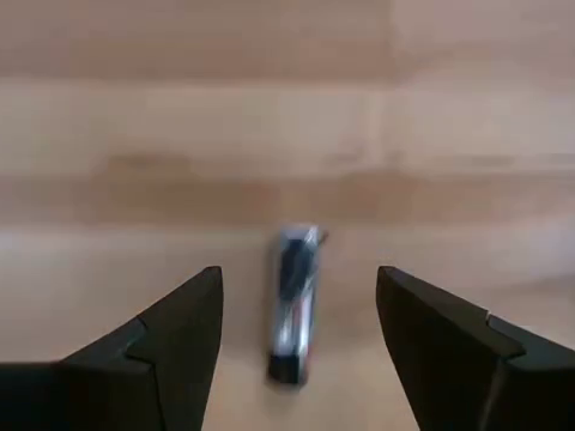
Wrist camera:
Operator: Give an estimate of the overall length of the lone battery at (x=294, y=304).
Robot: Approximately 2.1 inches.
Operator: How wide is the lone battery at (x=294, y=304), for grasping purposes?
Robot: 0.5 inches, roughly.
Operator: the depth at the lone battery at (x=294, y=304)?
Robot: Close to 4.9 inches.
